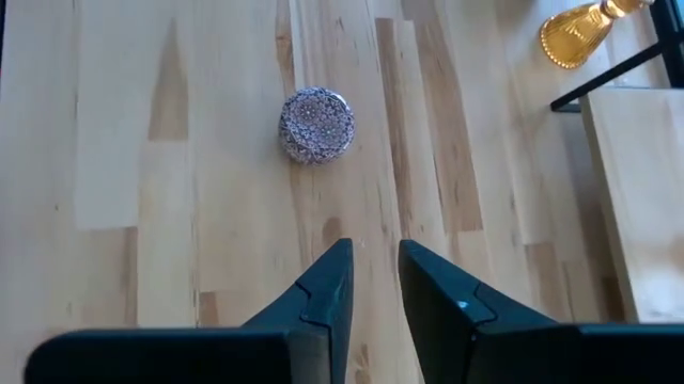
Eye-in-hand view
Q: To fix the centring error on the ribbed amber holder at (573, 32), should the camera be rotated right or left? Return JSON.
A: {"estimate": "right"}
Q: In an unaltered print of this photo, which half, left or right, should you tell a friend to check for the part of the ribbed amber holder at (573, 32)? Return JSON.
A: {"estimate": "right"}
